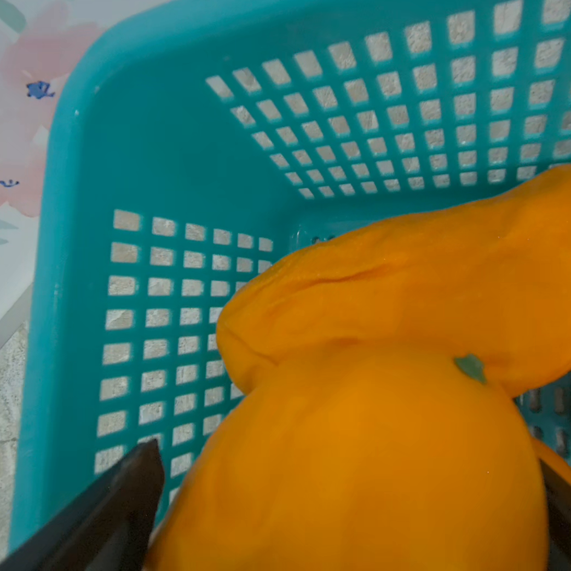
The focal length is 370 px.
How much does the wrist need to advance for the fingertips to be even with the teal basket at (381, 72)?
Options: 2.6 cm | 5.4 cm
5.4 cm
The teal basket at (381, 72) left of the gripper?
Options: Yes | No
No
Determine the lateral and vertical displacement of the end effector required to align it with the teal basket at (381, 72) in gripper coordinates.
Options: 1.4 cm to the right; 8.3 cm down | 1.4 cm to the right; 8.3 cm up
1.4 cm to the right; 8.3 cm up
